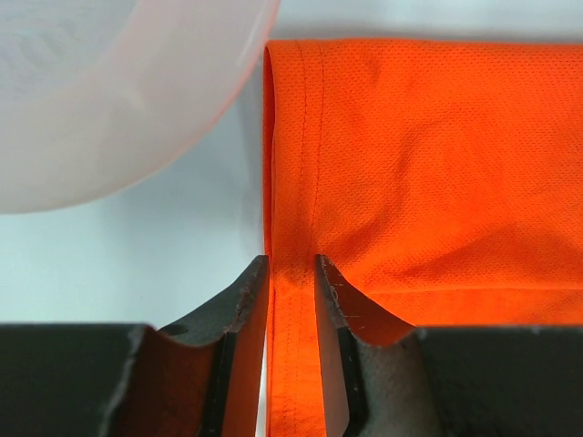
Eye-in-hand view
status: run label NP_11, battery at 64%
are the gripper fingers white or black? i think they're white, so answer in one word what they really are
black

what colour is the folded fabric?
bright orange

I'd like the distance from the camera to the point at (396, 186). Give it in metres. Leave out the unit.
0.154

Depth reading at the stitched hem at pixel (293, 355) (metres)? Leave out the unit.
0.201

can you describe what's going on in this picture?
a folded piece of cloth is lying on a pale, smooth surface, with a gripper's two dark fingers reaching in over its left edge. part of a whitish, rounded container shows in the top left corner.

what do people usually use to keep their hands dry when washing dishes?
rubber gloves

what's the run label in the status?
the run label is NP_11.

